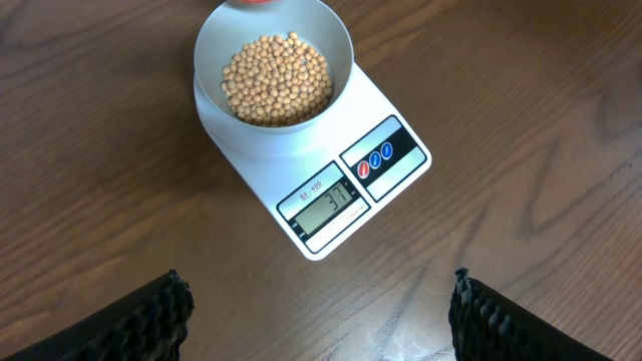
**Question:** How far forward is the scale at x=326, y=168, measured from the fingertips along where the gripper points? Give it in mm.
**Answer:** The forward distance from the fingertips along the gripper's axis to the scale at x=326, y=168 is 198 millimetres.

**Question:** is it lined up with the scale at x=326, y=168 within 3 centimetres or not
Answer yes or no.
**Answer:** No

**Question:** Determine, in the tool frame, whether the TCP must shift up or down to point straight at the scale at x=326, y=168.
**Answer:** In the gripper frame, pointing straight at the scale at x=326, y=168 requires the gripper to move down.

